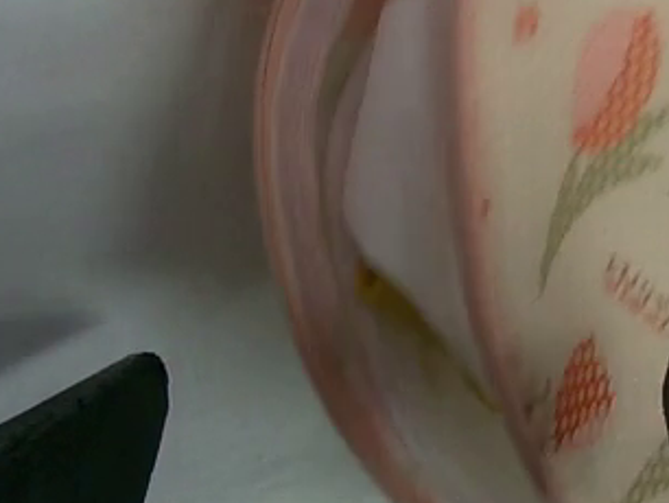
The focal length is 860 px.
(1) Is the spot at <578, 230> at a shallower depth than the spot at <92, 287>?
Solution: yes
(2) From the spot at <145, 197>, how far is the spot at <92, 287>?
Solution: 1.9 centimeters
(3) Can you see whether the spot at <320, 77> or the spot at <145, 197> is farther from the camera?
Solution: the spot at <145, 197>
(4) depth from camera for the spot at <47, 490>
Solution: 11.0 centimeters
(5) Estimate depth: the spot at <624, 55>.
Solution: 13.5 centimeters
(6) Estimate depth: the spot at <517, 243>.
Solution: 13.5 centimeters
